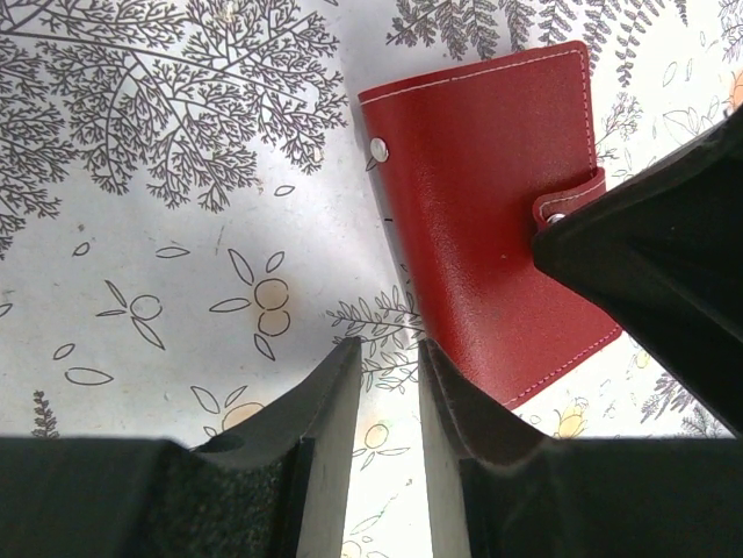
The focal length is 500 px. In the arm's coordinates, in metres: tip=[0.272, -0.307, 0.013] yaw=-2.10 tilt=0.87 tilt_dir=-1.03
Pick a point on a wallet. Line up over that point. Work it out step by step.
Wallet: pixel (478, 127)
Where the gripper would land: (377, 341)
Gap right in the picture ≈ 0.023 m
Gap up in the picture ≈ 0.064 m
Picture right, in the arm's axes = (cos(yaw), sin(yaw)) = (cos(-2.10), sin(-2.10)) = (-0.505, -0.863)
Picture up, in the arm's axes = (-sin(yaw), cos(yaw)) = (0.863, -0.505)
Move = gap right × picture right + gap up × picture up = 0.023 × (-0.505, -0.863) + 0.064 × (0.863, -0.505) = (0.044, -0.052) m
Goal = tip + move = (0.272, -0.307) + (0.044, -0.052) = (0.316, -0.359) m
Distance to move = √(0.044² + (-0.052)²) = 0.068 m
Lined up to begin with (within 0.02 m)? 0.068 ≥ 0.02, so no
